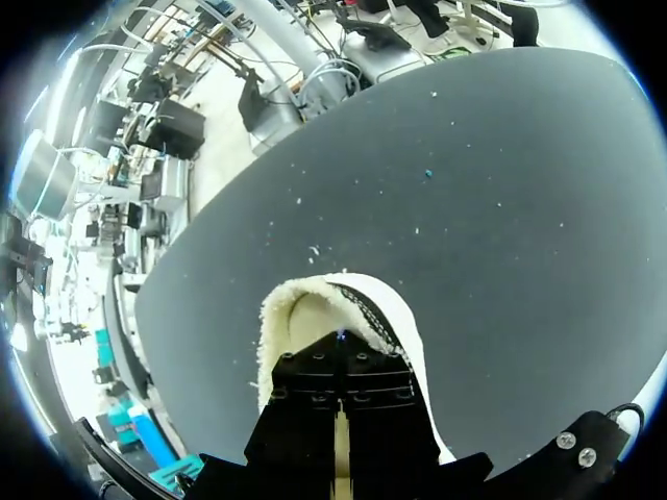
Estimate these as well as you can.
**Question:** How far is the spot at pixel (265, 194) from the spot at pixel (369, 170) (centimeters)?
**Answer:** approximately 8.1 cm

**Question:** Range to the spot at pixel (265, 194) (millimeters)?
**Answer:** approximately 158 mm

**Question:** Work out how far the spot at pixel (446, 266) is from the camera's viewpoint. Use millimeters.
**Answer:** approximately 110 mm

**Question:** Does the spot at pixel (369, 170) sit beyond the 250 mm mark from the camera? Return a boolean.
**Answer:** false

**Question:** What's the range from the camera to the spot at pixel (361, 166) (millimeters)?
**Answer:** approximately 130 mm

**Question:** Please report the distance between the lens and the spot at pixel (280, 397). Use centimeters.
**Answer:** approximately 6.5 cm

